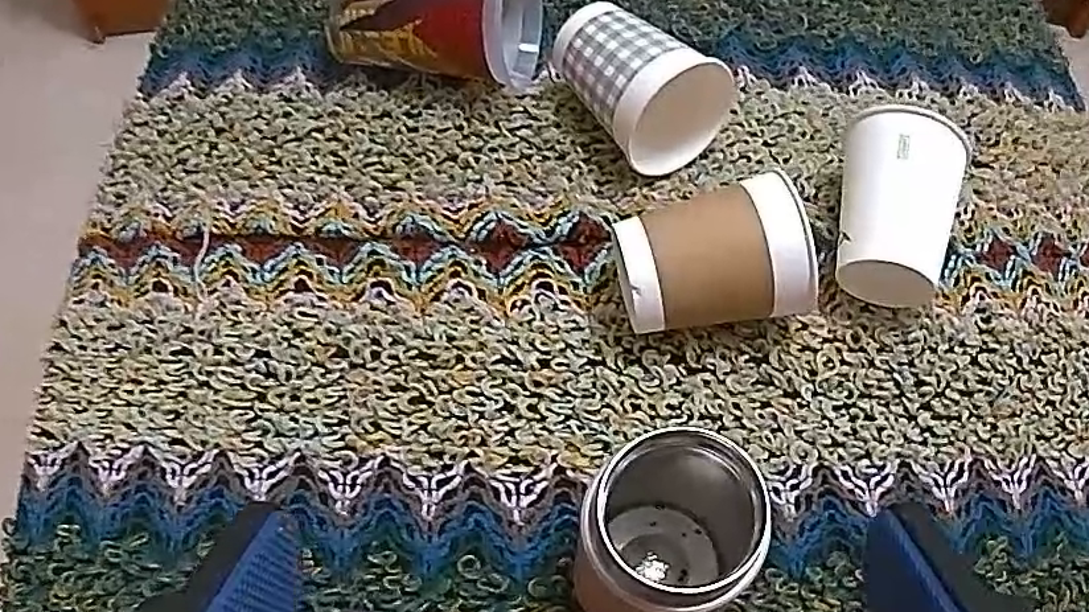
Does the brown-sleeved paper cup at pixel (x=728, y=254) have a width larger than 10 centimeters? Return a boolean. False
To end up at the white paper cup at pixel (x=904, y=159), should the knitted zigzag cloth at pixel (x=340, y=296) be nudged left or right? Right.
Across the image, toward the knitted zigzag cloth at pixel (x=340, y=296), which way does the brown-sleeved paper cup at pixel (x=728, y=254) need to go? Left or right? Left.
